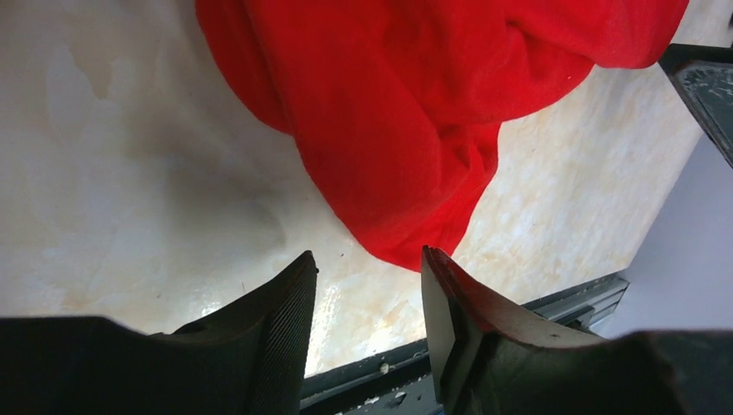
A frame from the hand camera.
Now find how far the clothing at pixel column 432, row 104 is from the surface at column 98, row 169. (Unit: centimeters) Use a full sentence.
A string stretched from the surface at column 98, row 169 to the clothing at pixel column 432, row 104 would measure 10.5 centimeters.
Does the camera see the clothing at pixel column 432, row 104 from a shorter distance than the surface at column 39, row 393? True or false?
false
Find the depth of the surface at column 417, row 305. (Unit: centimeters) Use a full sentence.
From where the picture was taken, the surface at column 417, row 305 is about 25.0 centimeters away.
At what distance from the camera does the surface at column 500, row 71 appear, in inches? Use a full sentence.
The surface at column 500, row 71 appears at a camera distance of 5.3 inches.
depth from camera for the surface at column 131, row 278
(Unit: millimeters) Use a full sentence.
Relative to the camera, the surface at column 131, row 278 sits at a depth of 123 millimeters.
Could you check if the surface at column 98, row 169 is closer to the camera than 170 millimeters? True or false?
true
